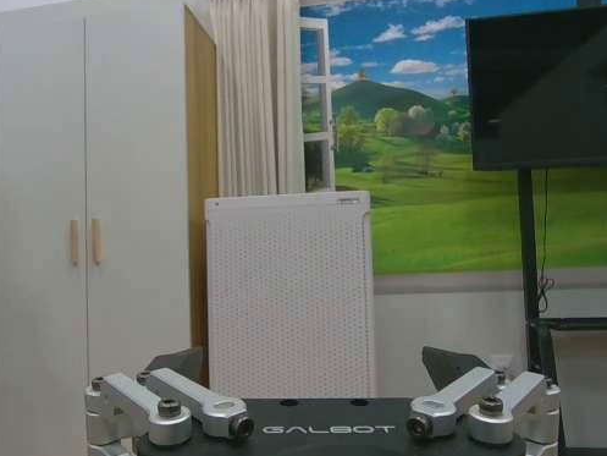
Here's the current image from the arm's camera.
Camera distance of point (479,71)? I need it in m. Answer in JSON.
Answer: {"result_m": 1.76}
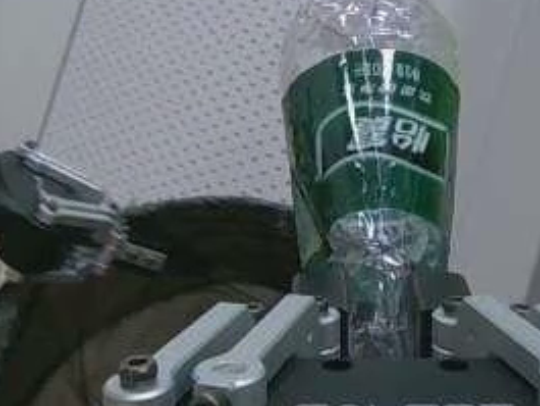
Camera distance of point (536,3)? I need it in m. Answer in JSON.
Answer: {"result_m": 0.68}
